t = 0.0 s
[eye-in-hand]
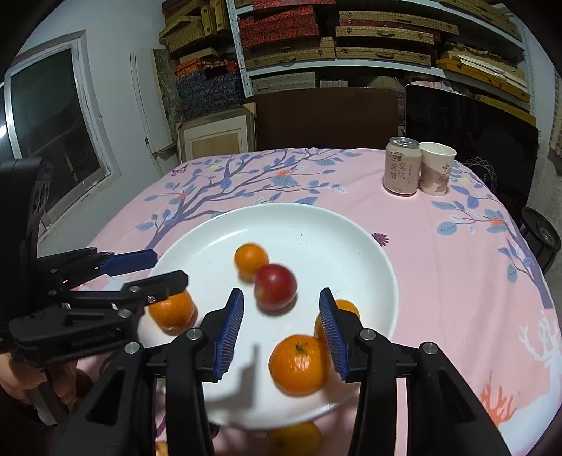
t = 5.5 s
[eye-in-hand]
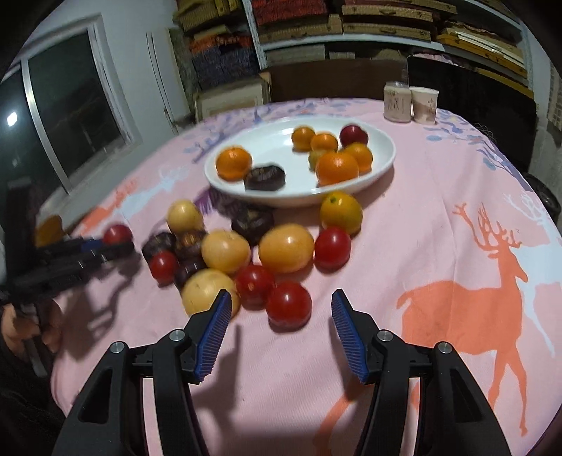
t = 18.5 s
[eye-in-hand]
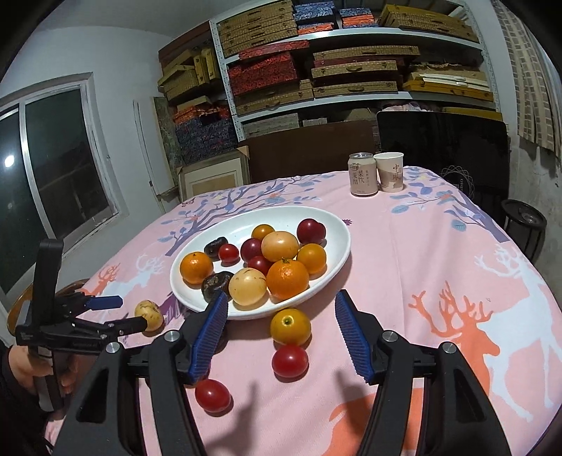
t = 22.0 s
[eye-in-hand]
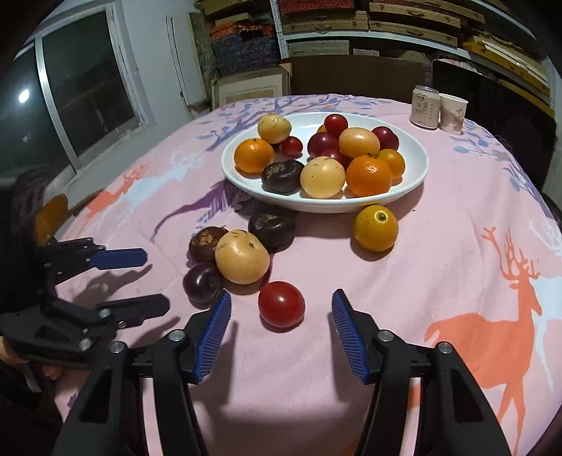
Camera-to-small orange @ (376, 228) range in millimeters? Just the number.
146
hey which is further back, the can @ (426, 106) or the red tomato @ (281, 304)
can
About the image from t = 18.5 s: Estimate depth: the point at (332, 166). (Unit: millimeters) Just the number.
1282
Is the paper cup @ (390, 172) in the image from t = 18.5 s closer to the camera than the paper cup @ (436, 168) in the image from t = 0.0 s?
No.
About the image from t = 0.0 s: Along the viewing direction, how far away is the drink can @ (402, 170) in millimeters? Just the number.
298
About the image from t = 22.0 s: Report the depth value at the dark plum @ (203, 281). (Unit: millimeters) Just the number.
147
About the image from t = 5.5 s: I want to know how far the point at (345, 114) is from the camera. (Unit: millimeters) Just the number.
437
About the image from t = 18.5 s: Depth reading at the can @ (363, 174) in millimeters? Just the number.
427
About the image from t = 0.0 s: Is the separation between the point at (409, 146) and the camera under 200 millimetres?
No.
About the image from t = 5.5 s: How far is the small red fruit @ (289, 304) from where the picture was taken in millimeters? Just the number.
126
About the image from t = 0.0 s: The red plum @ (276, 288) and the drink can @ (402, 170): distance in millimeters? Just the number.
277
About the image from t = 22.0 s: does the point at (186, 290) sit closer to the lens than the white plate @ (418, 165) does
Yes.
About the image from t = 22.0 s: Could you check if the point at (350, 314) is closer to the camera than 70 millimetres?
No.
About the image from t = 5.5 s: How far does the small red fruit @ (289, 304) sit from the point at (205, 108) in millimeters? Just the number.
1707
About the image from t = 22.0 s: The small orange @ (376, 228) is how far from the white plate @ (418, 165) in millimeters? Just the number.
129
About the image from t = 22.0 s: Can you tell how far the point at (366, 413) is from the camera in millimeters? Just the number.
84
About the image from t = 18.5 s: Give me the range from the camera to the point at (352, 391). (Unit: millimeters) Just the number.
128
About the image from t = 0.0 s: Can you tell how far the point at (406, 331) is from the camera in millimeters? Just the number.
161
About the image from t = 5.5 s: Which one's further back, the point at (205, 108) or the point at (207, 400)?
point at (205, 108)
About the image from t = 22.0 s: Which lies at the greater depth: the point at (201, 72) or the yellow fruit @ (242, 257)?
point at (201, 72)
